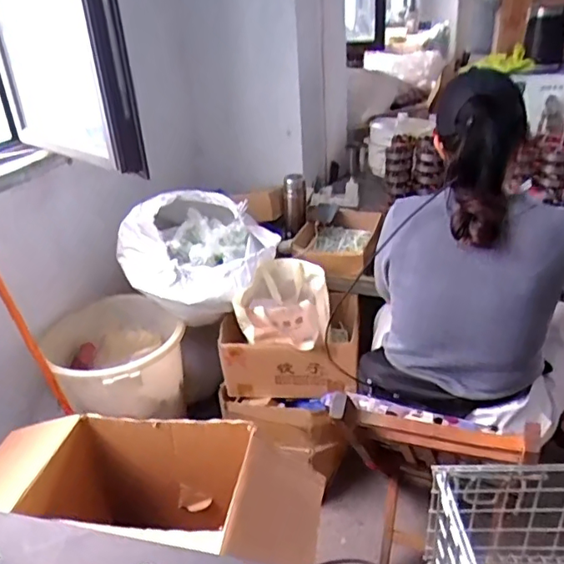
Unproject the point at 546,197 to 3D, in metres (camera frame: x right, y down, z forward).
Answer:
(0.763, -0.245, 1.597)

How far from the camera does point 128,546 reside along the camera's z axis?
601mm

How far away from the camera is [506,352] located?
3.484 feet

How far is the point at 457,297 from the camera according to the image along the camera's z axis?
105.3 centimetres

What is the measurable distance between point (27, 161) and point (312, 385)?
0.99 metres

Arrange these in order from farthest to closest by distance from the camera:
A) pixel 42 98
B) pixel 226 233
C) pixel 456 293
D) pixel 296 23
pixel 296 23 → pixel 226 233 → pixel 42 98 → pixel 456 293

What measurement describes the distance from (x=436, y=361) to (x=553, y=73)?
1.21 m

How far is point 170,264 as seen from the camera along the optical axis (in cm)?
149.6

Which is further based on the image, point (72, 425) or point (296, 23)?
point (296, 23)

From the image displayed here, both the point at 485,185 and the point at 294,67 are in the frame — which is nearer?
the point at 485,185

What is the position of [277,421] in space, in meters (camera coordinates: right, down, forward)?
(-0.012, 0.373, 1.477)

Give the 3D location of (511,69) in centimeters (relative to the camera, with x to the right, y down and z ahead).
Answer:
(76.0, -70.4, 183.3)

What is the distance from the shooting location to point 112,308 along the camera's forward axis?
1.70 meters

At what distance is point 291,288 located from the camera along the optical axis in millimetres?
1536

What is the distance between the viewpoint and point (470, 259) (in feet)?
3.32

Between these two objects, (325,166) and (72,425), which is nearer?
(72,425)

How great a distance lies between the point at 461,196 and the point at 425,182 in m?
0.77

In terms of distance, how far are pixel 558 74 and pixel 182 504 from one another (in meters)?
1.73

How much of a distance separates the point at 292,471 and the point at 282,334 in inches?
14.67

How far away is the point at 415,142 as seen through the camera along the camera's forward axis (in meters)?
1.89

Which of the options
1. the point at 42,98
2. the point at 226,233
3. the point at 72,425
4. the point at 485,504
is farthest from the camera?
the point at 226,233

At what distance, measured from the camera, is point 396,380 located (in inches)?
45.19

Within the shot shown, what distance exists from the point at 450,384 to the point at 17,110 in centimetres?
131.7
